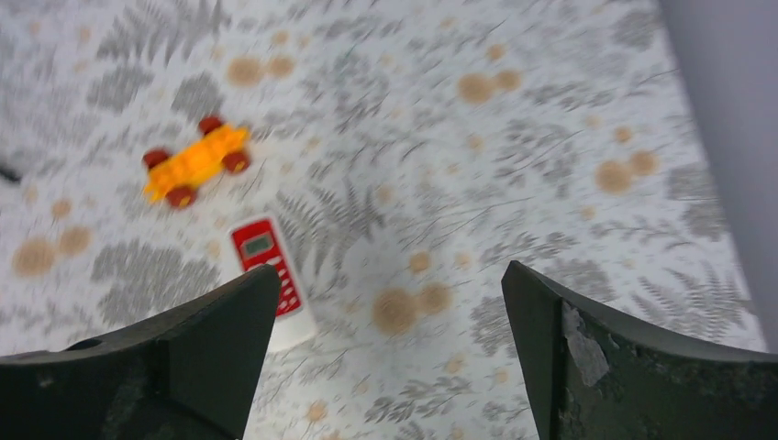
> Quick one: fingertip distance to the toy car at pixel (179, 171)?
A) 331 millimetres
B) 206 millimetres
A
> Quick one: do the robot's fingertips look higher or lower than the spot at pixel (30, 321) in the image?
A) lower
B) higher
B
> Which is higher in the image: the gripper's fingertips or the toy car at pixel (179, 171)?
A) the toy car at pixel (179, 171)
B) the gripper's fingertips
A
